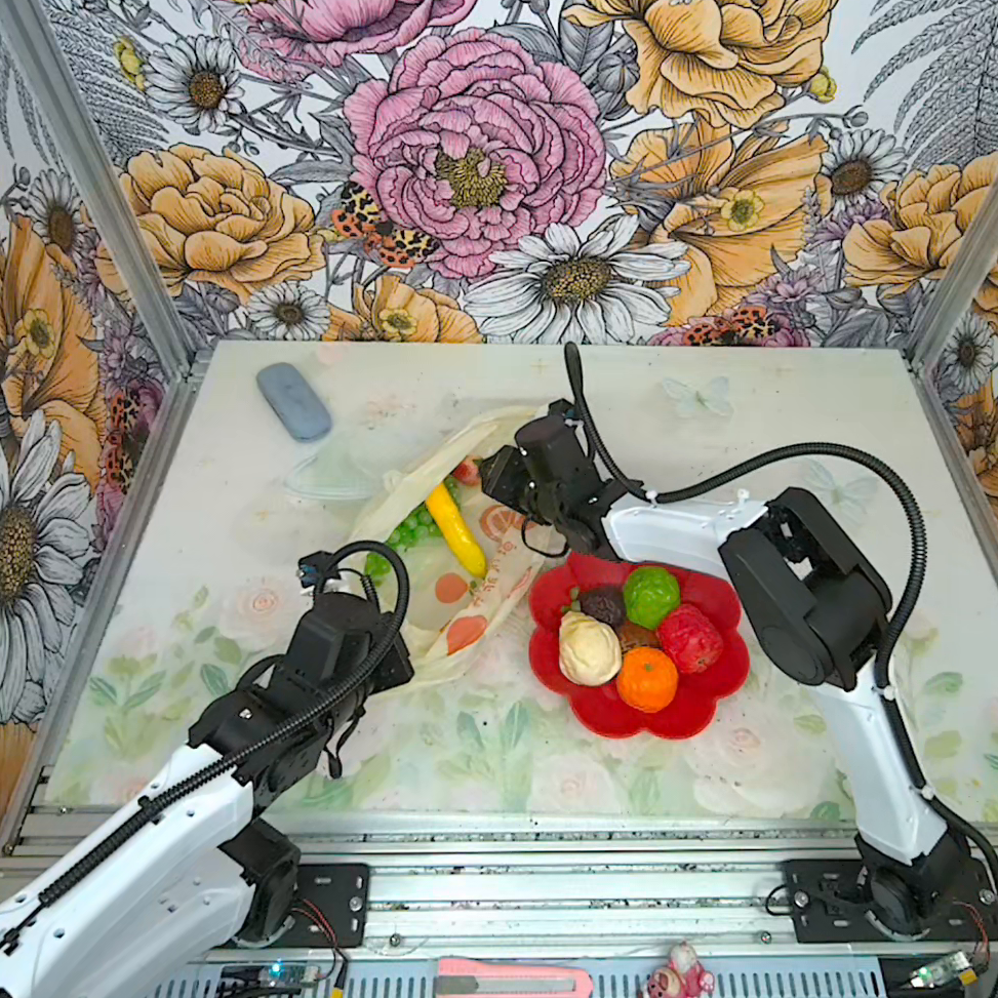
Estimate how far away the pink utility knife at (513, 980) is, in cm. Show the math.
True span ≈ 14.5 cm
Endpoints: (433, 980), (593, 980)
Apparent span = 593 − 433 = 160 px
Focal length ≈ 780 px
Distance from the camera = focal length × true span / apparent span = 780 × 14.5 / 160 = 70.7 cm
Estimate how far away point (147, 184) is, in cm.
104.7
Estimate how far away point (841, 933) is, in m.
0.737
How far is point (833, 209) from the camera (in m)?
1.086
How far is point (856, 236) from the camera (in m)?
1.121
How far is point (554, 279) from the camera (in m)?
1.180
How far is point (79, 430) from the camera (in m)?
1.009
